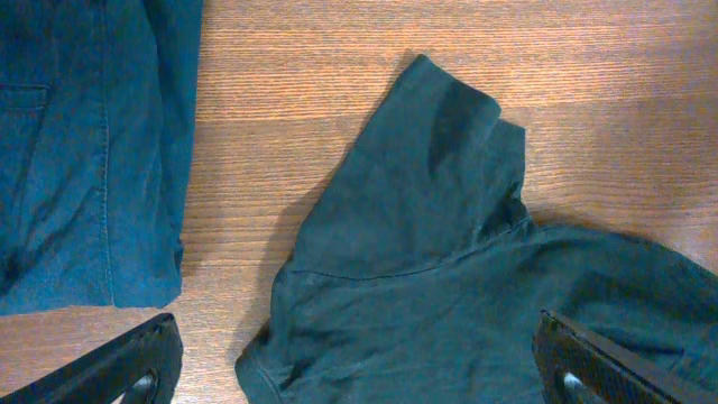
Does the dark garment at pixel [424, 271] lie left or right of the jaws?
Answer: right
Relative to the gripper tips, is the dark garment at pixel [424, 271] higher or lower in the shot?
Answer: higher
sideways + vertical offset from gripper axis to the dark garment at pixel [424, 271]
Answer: right 1.9 inches, down 3.7 inches
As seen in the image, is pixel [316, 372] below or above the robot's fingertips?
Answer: below
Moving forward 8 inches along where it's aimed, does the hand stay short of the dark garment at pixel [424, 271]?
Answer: no
